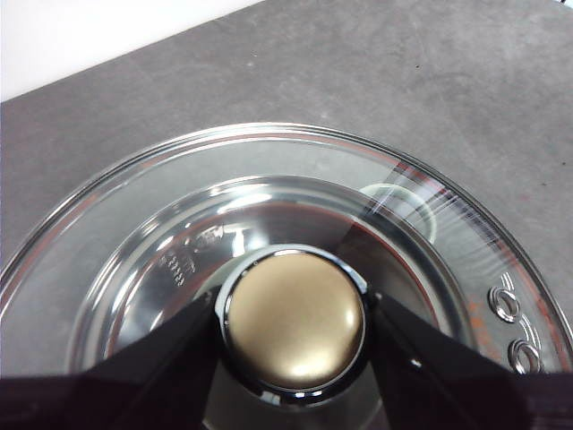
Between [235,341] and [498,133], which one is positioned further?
[498,133]

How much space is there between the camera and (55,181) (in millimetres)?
480

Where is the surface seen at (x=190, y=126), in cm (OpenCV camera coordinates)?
(-13.6, -11.8, 53.9)

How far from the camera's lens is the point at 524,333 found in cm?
17.5

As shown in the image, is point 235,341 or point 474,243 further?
point 474,243

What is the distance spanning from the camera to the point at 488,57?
0.644 m

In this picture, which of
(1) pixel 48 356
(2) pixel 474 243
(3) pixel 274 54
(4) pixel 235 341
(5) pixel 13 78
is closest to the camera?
(4) pixel 235 341

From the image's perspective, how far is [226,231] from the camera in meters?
0.204

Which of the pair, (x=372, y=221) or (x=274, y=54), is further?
(x=274, y=54)

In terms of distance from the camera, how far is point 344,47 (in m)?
0.655

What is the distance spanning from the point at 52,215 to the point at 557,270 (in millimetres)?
462

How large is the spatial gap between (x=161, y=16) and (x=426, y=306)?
0.619 meters

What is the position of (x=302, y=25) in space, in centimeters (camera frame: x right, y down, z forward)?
(1.5, -32.1, 68.9)

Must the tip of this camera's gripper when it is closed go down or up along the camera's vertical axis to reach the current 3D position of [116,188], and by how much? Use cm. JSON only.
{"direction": "up", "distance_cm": 4.0}

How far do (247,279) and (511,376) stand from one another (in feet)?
0.236

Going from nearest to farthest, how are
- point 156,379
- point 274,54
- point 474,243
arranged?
1. point 156,379
2. point 474,243
3. point 274,54

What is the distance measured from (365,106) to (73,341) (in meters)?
0.489

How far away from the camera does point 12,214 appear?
0.452m

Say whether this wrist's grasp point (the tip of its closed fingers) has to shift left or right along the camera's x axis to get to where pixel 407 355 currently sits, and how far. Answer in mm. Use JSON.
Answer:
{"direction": "right", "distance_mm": 27}

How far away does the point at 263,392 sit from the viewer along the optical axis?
0.346ft

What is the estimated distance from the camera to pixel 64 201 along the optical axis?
0.188 meters

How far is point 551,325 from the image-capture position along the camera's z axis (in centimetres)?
17.3

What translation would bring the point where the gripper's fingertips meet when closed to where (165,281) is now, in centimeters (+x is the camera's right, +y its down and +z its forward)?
(-6.0, 0.5, 6.0)

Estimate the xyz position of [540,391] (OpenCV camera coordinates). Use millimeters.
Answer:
(34, 24, 55)

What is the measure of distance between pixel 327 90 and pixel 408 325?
53.2 centimetres

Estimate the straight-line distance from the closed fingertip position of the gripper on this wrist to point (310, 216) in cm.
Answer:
8.2

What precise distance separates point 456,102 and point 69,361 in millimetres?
567
